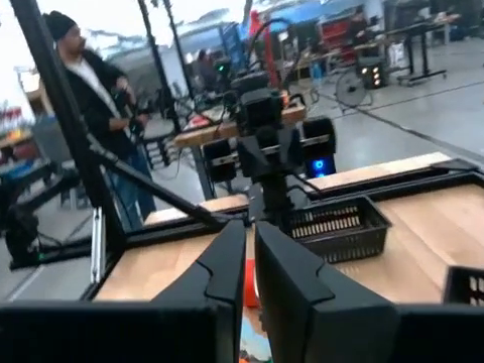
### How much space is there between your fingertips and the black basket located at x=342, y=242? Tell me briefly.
The gap is 40.4 cm.

